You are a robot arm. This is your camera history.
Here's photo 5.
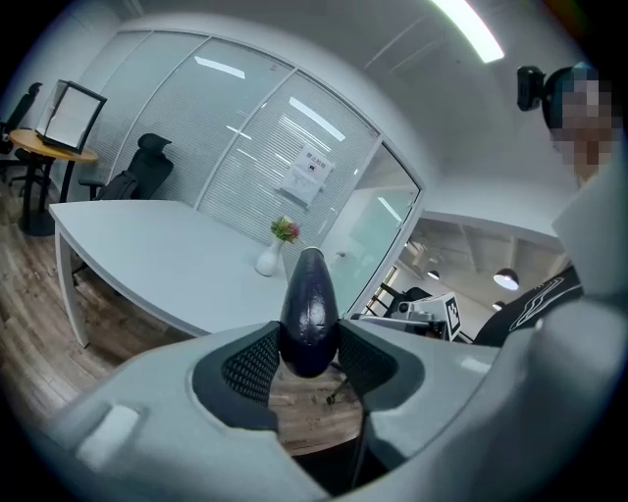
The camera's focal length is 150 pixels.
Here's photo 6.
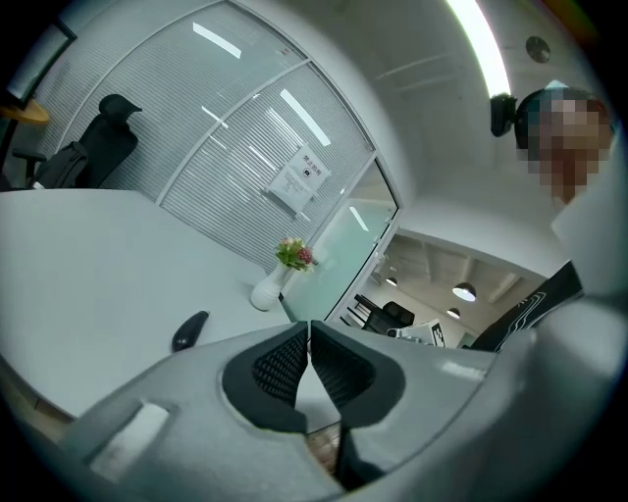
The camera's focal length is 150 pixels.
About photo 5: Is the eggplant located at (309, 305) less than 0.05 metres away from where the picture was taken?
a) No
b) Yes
a
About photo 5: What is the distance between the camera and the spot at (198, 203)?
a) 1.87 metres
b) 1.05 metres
b
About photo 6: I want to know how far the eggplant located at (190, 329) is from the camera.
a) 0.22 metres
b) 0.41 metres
a
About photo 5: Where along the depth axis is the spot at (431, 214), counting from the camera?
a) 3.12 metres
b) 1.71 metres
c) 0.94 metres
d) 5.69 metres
b
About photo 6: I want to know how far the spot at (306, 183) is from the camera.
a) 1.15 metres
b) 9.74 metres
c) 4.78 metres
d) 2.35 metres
a
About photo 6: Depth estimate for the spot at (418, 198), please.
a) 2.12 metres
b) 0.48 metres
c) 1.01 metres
a
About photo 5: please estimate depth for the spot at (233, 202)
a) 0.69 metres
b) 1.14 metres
b
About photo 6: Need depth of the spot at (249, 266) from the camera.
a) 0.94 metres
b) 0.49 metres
a
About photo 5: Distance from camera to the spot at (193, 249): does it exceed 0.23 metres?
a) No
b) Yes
b
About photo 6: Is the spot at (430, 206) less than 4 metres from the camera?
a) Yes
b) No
a
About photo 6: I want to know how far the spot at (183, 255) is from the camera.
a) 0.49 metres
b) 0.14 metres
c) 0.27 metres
a
